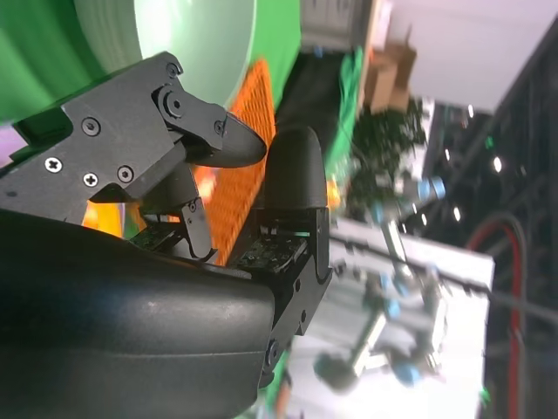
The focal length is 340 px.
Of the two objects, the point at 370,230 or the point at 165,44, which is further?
the point at 370,230

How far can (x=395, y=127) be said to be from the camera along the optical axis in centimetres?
448.7

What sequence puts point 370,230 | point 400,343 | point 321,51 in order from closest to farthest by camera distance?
point 321,51
point 400,343
point 370,230

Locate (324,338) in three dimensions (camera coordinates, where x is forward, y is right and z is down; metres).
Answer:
(1.855, 0.226, 0.710)

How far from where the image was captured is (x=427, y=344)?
64.38 inches

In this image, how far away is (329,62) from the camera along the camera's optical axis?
1330 millimetres

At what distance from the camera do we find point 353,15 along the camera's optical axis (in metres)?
2.165

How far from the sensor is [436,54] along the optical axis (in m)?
2.471

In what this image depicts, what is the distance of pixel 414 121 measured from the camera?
4595 millimetres

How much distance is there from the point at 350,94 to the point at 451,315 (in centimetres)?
140.6

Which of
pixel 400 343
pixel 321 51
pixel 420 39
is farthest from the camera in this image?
pixel 420 39

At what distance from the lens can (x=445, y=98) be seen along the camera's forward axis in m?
2.756

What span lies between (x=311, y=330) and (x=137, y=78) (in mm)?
1910

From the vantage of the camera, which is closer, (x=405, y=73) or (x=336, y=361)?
(x=336, y=361)

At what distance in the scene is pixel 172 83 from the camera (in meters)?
0.113

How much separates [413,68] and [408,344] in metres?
2.027

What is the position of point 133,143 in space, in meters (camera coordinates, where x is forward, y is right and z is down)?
(0.102, -0.045, -0.020)

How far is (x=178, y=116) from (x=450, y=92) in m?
3.067

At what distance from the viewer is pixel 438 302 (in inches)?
66.93

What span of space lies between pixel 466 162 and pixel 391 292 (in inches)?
194.38

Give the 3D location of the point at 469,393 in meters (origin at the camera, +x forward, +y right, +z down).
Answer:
(1.754, 0.973, 0.966)

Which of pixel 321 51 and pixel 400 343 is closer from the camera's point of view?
pixel 321 51

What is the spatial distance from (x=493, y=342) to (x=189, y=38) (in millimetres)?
4958
